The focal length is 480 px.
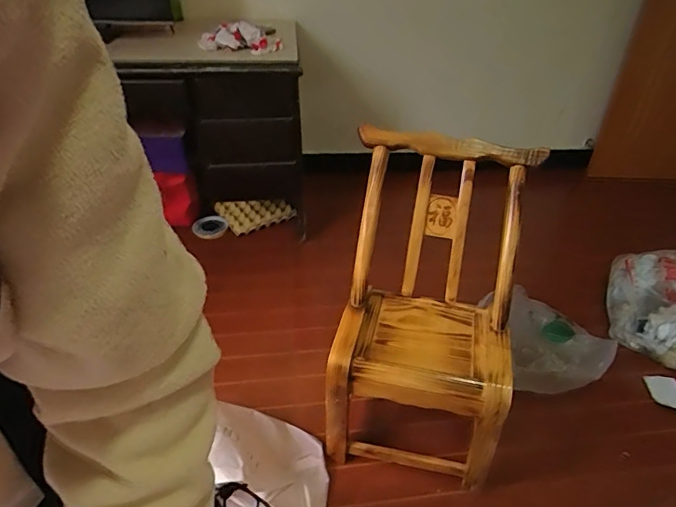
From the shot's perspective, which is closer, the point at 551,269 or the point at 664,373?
the point at 664,373

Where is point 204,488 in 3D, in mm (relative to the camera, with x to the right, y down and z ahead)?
(-86, 152, 317)

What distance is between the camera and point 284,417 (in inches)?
48.76

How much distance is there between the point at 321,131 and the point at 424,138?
1016 mm

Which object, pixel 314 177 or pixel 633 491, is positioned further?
pixel 314 177

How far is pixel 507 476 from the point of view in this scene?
112.3 centimetres

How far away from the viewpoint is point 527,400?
1.274 m

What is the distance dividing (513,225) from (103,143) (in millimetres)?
950

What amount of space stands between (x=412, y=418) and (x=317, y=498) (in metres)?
0.337

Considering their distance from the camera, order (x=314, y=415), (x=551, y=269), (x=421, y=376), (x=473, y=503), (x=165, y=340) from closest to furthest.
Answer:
(x=165, y=340)
(x=421, y=376)
(x=473, y=503)
(x=314, y=415)
(x=551, y=269)

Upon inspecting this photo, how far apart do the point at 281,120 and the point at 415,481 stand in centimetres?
110.1

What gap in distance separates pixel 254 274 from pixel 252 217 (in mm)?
234

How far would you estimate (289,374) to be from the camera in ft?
4.532

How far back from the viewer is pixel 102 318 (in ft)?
0.738

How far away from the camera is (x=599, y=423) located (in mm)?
1211

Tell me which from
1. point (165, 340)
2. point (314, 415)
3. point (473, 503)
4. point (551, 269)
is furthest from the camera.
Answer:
point (551, 269)

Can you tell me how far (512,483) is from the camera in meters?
1.112

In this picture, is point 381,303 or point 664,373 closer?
point 381,303

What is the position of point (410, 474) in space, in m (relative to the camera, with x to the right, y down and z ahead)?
(0.174, 0.524, 1.125)

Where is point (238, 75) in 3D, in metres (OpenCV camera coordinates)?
(-0.295, -0.532, 1.456)

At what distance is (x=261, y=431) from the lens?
46.03 inches

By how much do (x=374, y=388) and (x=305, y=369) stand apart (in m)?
0.412

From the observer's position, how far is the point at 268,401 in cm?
129.6
